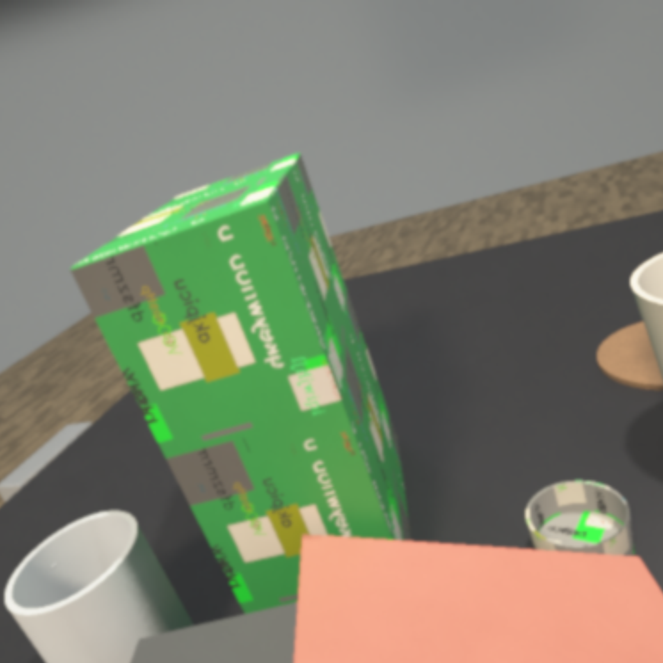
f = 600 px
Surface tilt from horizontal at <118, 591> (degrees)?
90

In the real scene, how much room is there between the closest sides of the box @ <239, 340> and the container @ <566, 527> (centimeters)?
6.1

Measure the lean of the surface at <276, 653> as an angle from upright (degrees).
90

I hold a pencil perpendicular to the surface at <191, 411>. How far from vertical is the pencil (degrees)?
90

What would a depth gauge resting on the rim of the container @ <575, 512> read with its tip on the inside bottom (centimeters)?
1.8

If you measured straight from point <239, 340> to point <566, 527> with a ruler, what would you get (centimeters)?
19.7

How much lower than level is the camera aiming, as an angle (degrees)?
21

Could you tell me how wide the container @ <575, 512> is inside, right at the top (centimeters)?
4.4

